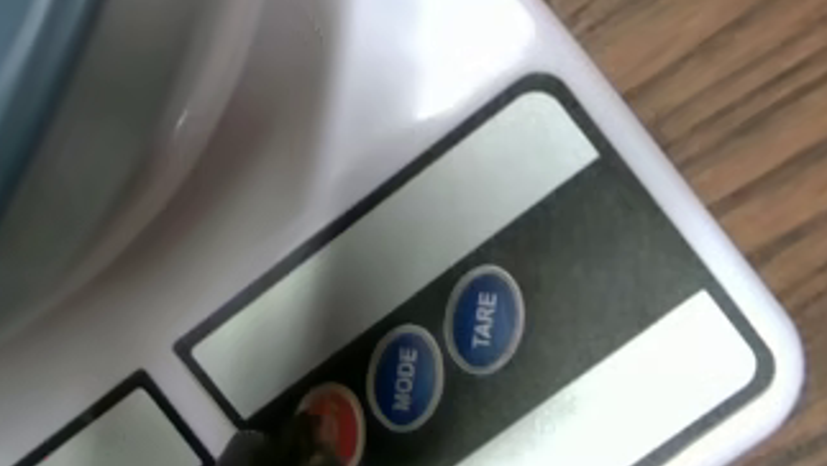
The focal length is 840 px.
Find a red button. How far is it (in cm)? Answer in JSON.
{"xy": [331, 405], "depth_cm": 12.3}
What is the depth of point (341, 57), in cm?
12.1
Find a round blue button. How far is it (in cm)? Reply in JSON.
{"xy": [485, 303], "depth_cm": 12.0}
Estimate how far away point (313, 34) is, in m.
0.12
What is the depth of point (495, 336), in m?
0.12
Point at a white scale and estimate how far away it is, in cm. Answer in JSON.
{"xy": [433, 180], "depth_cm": 12.0}
